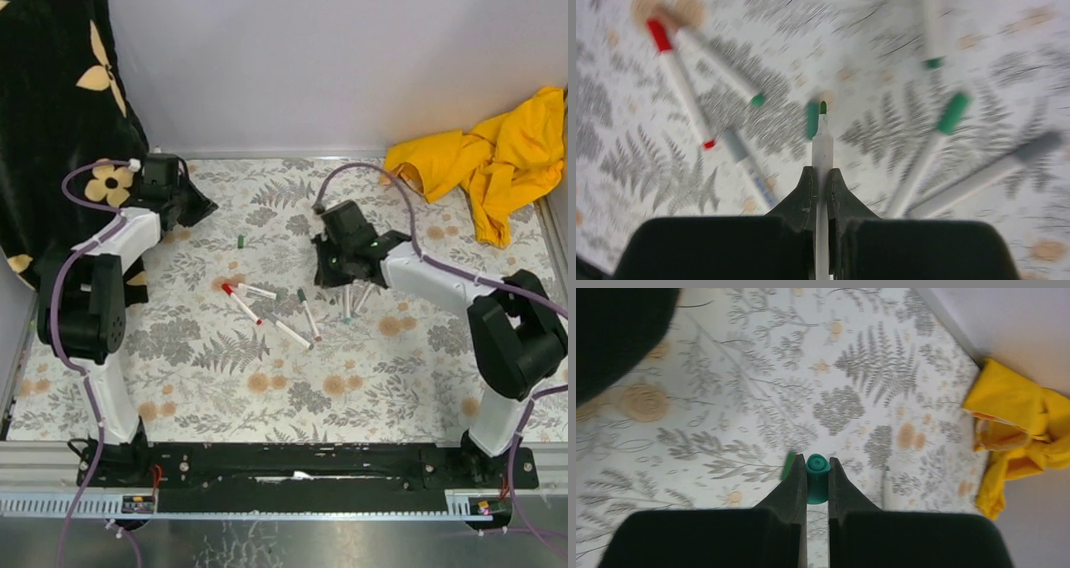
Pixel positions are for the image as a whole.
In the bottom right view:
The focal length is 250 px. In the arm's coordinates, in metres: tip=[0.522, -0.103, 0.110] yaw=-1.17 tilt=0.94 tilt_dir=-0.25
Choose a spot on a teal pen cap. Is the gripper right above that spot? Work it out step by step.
Teal pen cap: at (817, 480)
Going straight down, the gripper lands at: (752, 437)
Gap right in the image ~ -0.020 m, after correcting for the viewing angle (in raw pixels, the point is right of the landing spot)
Gap up in the image ~ 0.000 m
Image right, in the arm's axes = (cos(yaw), sin(yaw)) = (cos(-1.17), sin(-1.17)) = (0.390, -0.921)
Image up, in the arm's axes = (-sin(yaw), cos(yaw)) = (0.921, 0.390)
Move = gap right * image right + gap up * image up = -0.020 * (0.390, -0.921) + 0.000 * (0.921, 0.390) = (-0.008, 0.018) m
Goal = tip + move = (0.522, -0.103) + (-0.008, 0.018) = (0.514, -0.085) m
Length of the move = sqrt((-0.008)**2 + 0.018**2) = 0.01970 m
Lined up (within 0.02 m)? 0.01970 < 0.02, so yes
